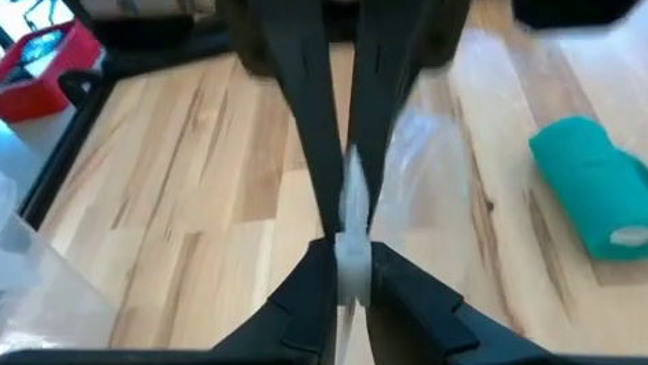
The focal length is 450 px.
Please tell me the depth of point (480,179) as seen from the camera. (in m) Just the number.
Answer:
0.360
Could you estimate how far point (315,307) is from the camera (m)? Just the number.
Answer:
0.073
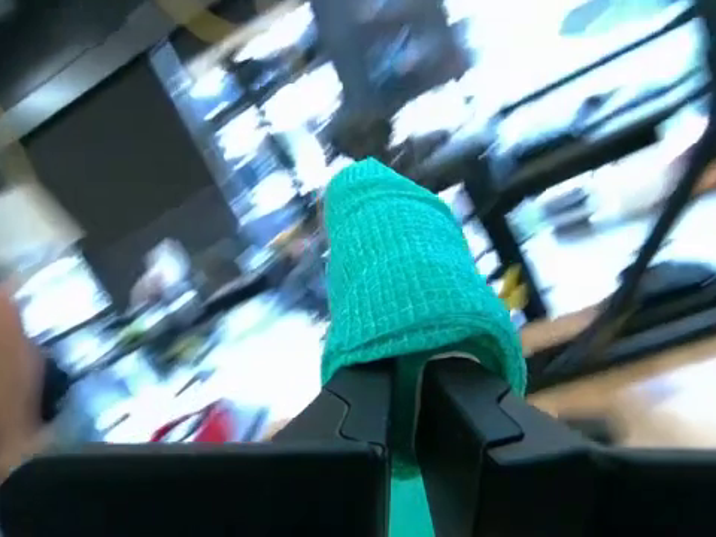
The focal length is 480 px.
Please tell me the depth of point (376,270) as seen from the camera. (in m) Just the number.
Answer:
0.098
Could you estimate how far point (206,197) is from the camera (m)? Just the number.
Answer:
3.344
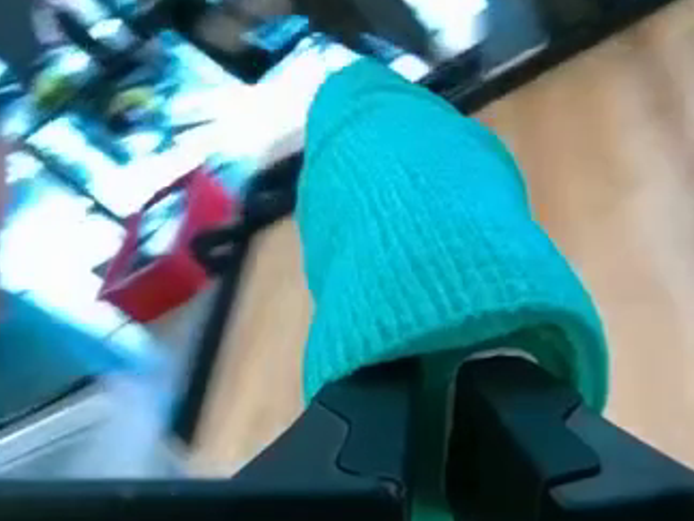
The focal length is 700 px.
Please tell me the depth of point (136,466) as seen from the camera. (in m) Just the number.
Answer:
0.301
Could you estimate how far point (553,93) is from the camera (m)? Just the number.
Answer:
0.530
